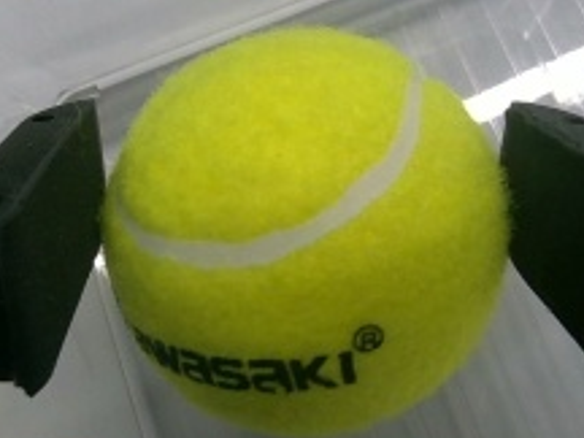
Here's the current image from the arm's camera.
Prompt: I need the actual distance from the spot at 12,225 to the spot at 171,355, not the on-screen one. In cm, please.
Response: 2.6 cm

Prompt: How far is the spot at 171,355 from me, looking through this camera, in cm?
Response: 7.7 cm

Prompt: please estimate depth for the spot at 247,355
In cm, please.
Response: 7.0 cm

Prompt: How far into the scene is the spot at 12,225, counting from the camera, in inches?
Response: 2.8 in

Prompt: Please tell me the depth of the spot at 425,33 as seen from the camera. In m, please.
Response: 0.138 m

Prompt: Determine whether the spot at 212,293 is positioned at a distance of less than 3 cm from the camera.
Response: no

